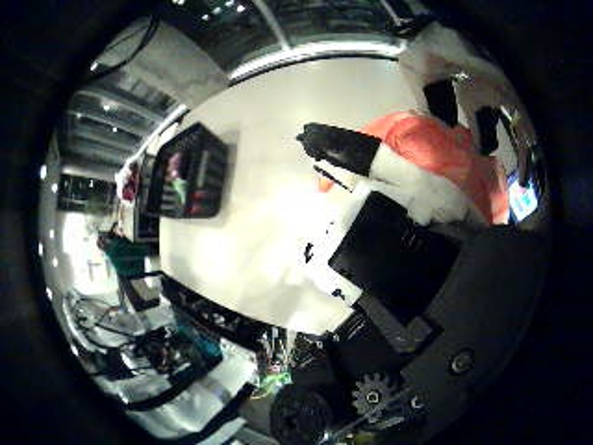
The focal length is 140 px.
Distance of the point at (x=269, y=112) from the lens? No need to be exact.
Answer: ~388 millimeters.
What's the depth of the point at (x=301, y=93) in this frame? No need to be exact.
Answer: ~358 millimeters.
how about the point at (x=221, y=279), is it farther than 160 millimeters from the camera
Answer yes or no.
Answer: Yes.
